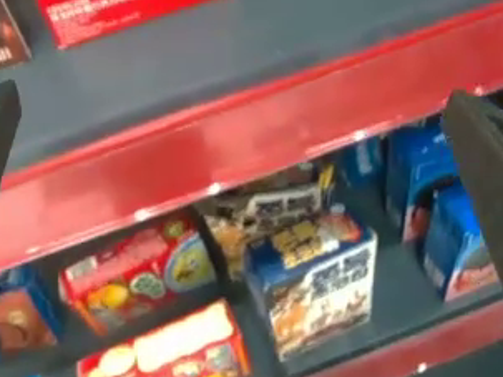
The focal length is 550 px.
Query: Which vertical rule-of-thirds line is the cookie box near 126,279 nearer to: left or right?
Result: left
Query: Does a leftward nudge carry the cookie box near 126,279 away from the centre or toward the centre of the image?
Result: away from the centre
